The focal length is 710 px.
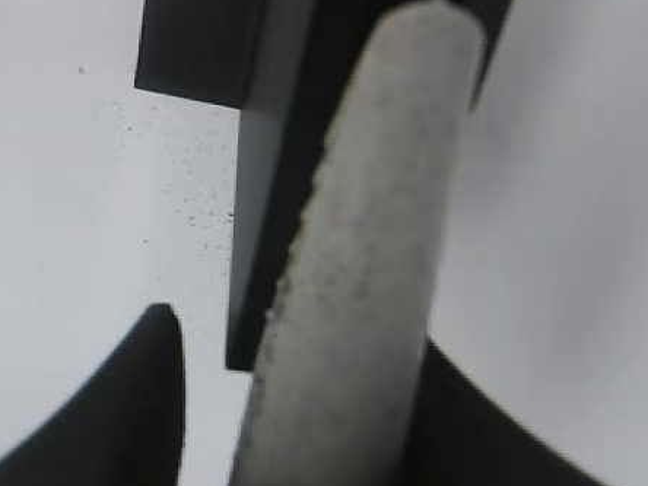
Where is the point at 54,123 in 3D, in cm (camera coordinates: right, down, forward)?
(-7.6, -3.4, 19.8)

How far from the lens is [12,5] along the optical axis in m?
0.181

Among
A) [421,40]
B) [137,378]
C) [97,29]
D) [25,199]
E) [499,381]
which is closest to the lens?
[421,40]

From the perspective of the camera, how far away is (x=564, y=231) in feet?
0.761

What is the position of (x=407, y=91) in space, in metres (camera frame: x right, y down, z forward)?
(0.008, -0.014, 0.065)

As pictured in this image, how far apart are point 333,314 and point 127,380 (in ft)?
0.110

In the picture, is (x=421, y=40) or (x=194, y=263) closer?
(x=421, y=40)

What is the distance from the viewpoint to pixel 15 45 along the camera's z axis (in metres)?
0.186

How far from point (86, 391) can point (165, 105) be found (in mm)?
124

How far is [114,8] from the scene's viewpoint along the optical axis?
0.604ft

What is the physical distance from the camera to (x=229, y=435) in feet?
0.865

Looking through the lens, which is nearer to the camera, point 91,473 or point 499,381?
point 91,473

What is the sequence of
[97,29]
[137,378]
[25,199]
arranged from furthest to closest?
[25,199] > [97,29] > [137,378]

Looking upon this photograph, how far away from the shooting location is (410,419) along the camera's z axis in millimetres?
83

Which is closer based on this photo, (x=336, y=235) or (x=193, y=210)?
(x=336, y=235)

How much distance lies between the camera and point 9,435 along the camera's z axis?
255 mm

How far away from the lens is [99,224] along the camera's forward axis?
0.707 feet

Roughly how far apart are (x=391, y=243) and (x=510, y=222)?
0.167 metres

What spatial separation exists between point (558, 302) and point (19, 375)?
0.602ft

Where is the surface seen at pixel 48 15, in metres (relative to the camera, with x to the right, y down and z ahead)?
(-0.073, -0.060, 0.183)

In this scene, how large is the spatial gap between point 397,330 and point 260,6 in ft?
0.408

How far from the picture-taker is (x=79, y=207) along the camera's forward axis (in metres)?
0.212
